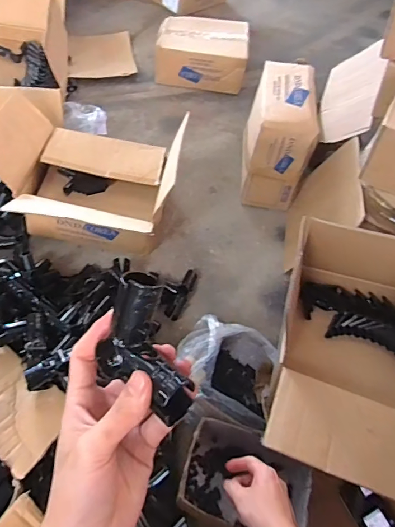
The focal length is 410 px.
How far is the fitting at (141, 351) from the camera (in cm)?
29.2
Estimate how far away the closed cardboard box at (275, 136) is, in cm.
118.1
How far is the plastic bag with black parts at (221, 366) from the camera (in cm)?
82.1
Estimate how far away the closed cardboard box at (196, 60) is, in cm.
157.7
